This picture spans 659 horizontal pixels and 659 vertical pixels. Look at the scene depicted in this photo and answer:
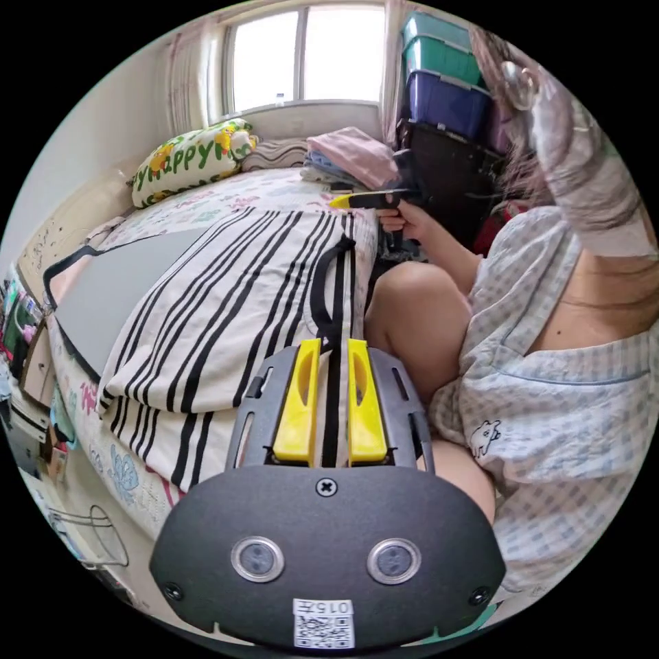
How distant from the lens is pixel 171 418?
159 millimetres

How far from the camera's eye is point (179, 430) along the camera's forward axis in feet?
0.51

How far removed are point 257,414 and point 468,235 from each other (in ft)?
4.08

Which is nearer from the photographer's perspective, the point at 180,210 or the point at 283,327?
the point at 283,327

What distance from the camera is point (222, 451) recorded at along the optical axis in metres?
0.15

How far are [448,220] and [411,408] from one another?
1.16 m

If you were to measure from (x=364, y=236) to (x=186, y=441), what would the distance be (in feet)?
1.62

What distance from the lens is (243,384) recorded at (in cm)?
18.7

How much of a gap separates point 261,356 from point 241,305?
90mm

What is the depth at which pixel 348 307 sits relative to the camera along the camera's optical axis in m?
0.26

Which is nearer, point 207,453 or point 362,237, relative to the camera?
point 207,453

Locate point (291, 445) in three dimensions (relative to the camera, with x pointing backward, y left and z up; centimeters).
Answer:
(-6.2, 1.5, -4.0)

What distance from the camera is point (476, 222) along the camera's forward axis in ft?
2.59

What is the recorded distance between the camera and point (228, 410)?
175 mm

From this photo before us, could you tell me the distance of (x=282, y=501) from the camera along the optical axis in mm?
40

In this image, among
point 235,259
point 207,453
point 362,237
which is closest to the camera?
point 207,453

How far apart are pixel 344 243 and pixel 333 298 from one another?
148mm

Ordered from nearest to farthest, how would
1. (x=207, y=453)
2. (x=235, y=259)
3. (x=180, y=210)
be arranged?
(x=207, y=453), (x=235, y=259), (x=180, y=210)

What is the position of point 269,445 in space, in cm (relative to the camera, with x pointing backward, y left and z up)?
(-6.1, 2.3, -4.0)

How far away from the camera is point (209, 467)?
0.461ft

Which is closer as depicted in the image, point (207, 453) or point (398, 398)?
point (398, 398)

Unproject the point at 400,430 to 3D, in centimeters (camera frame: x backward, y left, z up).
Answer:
(-6.7, -2.6, -3.7)
